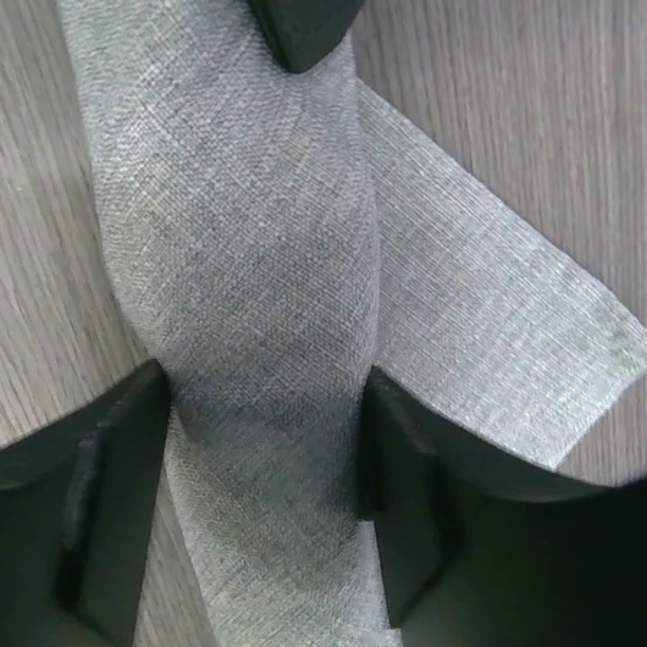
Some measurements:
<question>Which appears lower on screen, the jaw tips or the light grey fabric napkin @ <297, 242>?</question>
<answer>The jaw tips.</answer>
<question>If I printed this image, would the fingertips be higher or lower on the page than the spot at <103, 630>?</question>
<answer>Higher.</answer>
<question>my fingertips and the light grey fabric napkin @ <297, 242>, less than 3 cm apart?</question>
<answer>No.</answer>
